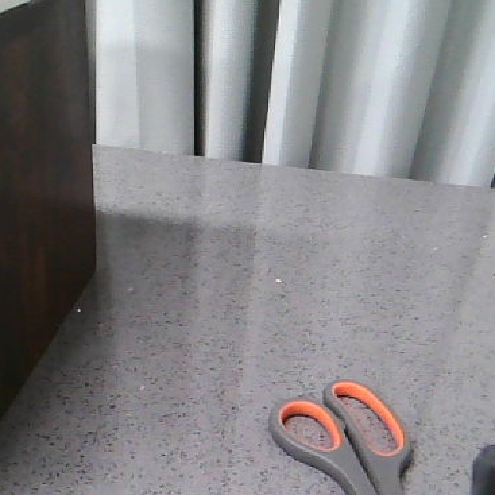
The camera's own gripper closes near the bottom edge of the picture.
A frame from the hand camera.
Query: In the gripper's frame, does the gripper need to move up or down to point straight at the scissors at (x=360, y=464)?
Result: down
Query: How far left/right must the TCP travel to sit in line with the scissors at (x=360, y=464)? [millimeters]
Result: 70 millimeters right
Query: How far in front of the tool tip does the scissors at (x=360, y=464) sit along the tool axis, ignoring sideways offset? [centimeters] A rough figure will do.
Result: approx. 21 centimeters
